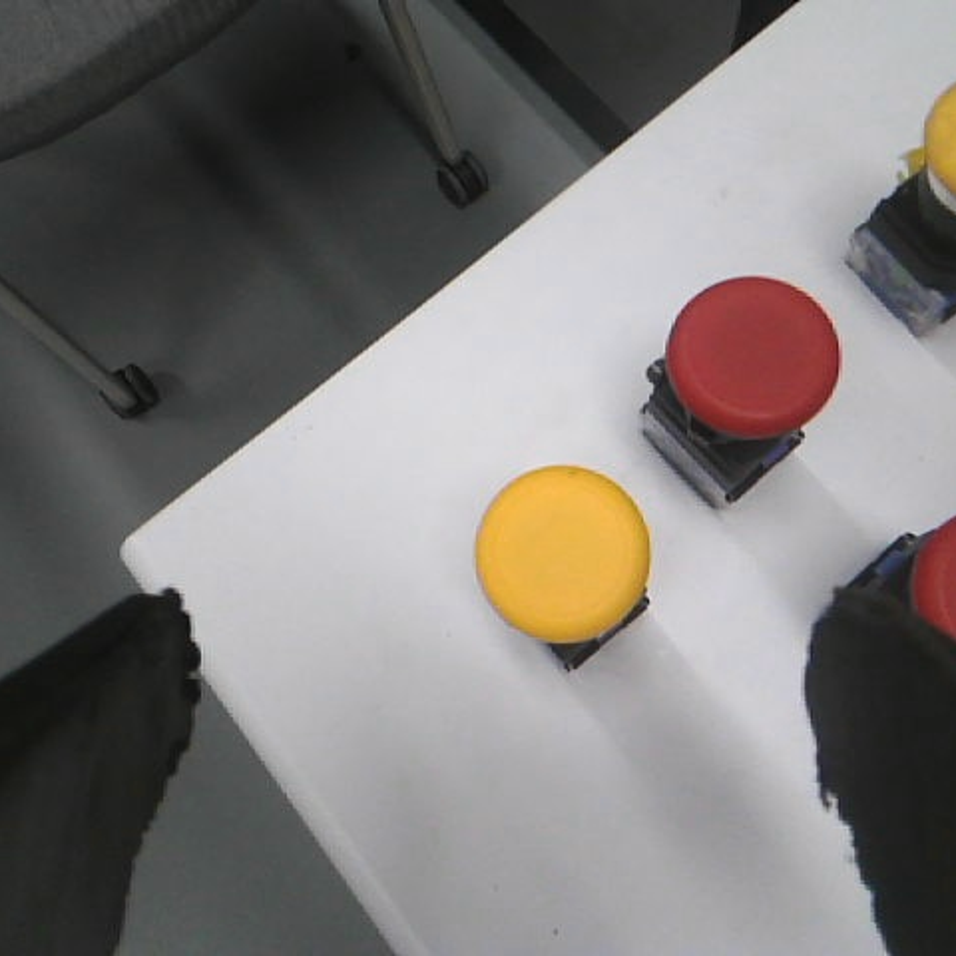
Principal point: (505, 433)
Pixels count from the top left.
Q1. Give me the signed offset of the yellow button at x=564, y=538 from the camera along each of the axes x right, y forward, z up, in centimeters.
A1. (1.4, 23.0, -2.5)

